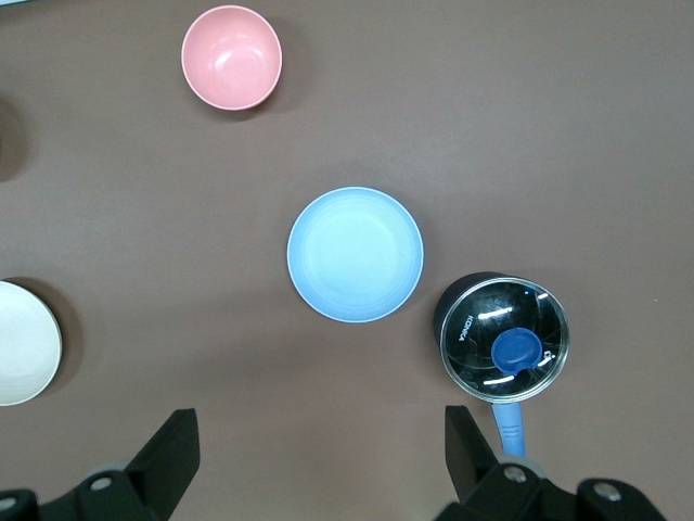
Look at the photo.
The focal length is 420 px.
To pick up the blue plate at x=355, y=249, how wide is it across?
=> It's about 20.0 centimeters across.
camera to the blue plate at x=355, y=249 distance pls
=> 63.5 centimeters from the camera.
How far apart are the blue plate at x=355, y=249 and the pink plate at x=232, y=51 in real space, point to point?
=> approx 33.5 centimeters
